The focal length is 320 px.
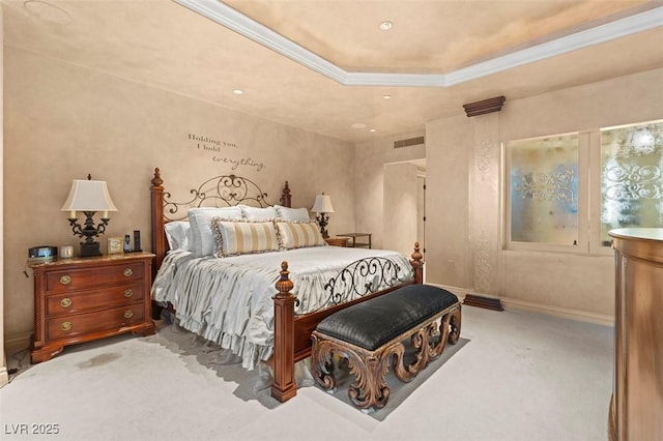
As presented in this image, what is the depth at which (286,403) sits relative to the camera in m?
1.96

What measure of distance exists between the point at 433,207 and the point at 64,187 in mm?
4382

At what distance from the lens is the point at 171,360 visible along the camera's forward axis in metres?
2.52

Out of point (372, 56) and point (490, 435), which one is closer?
point (490, 435)

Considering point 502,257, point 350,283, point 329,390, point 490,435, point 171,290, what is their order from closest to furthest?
point 490,435, point 329,390, point 350,283, point 171,290, point 502,257

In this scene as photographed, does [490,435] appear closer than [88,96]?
Yes

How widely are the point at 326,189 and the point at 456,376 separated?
3816 millimetres

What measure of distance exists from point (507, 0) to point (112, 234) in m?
4.08

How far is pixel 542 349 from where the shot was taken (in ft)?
9.01

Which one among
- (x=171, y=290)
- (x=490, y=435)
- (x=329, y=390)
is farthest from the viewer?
(x=171, y=290)

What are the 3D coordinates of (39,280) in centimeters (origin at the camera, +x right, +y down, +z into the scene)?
(-226, 46, 246)

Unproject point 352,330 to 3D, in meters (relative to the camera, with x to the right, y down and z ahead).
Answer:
(0.13, 0.68, 1.97)

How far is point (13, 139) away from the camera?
106 inches

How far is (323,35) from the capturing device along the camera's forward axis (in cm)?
288

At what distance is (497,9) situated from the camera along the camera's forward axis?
253 centimetres

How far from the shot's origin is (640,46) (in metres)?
2.68

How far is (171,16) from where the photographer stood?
7.38 ft

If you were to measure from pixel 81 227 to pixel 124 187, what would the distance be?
548 mm

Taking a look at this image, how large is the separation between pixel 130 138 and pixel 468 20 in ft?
11.3

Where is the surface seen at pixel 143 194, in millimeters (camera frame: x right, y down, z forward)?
(-2041, -287, 3441)

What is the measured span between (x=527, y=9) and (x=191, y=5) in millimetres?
2573

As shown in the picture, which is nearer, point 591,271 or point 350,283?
point 350,283

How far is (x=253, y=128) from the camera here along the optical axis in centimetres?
446
